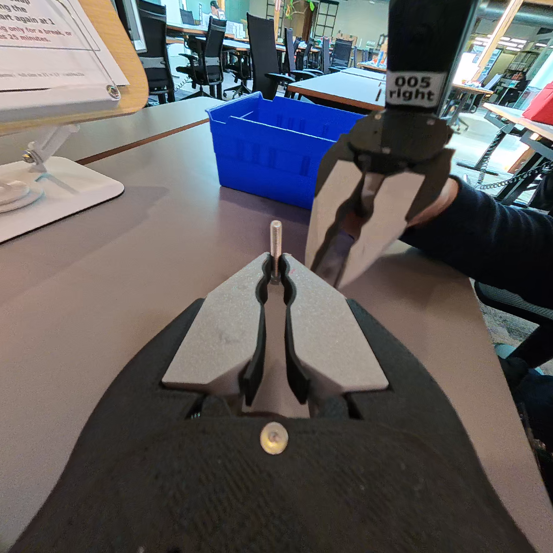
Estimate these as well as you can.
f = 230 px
Please tell me the depth of the spot at (544, 103) as seen from the camera. -> It's roughly 2.085 metres from the lens.
In the actual world, the spot at (544, 103) is how far from the spot at (145, 103)? -> The distance is about 3.412 metres.
Figure out whether the spot at (273, 46) or the spot at (145, 103) is nearer the camera. -> Should be the spot at (145, 103).
the depth at the spot at (384, 417)? -> About 0.057 metres.
how far away is the spot at (422, 23) from the camera in this shot -> It's 0.132 metres away.
How far away from the viewer does the spot at (157, 265) sit? -> Maybe 0.241 metres.
